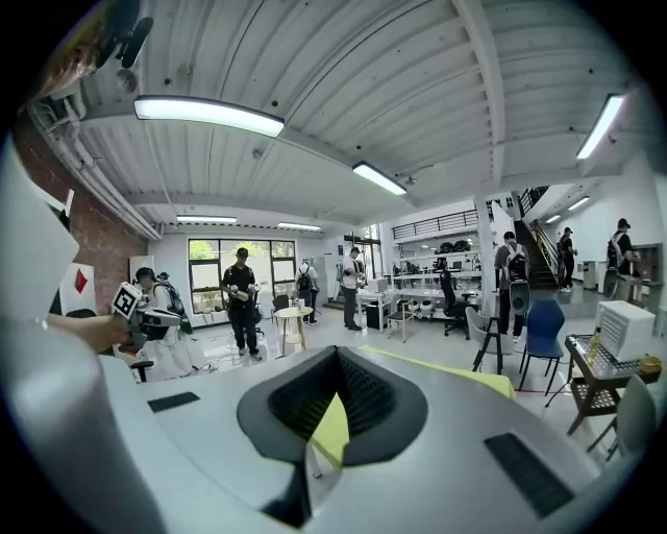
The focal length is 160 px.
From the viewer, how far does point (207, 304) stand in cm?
447.8

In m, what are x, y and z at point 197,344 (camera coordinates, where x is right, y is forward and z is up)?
(-3.391, 2.958, -1.830)

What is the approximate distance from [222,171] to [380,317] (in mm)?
4178

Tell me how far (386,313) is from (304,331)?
2.093 m

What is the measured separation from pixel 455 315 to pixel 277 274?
5805 mm

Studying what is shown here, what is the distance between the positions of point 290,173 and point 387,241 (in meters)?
5.596

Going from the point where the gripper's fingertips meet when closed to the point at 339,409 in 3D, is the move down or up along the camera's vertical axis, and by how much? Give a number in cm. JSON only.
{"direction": "down", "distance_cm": 51.6}

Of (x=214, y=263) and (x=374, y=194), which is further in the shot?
(x=214, y=263)

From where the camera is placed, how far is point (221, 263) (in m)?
4.794

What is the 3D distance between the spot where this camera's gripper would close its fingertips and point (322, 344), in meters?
3.307

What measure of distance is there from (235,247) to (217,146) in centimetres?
412.6

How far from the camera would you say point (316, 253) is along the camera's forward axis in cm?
677.7

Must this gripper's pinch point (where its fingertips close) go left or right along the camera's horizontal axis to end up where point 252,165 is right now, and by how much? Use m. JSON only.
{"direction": "left", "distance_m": 1.343}

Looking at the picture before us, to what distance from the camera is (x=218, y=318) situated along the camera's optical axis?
4.641m

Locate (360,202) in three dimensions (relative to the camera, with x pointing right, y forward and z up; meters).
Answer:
(0.669, 4.092, 1.833)

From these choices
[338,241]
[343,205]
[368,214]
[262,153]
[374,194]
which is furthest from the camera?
[338,241]

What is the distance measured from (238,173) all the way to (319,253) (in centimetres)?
482.1

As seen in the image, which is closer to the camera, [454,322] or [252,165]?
[252,165]

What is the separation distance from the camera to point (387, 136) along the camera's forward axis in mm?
1784

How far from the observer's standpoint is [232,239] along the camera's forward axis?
5031mm

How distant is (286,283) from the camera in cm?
624.0

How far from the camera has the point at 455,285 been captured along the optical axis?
352.1cm

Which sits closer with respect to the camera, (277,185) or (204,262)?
(277,185)

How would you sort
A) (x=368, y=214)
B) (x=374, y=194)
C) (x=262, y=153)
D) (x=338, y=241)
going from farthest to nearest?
(x=338, y=241) > (x=368, y=214) > (x=374, y=194) > (x=262, y=153)

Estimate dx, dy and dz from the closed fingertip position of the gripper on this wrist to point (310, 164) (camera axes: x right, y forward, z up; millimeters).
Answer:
(-418, 2246, 1829)

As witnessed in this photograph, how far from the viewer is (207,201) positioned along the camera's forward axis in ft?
8.648

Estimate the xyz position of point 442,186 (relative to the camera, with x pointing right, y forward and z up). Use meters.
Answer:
(2.592, 3.158, 2.041)
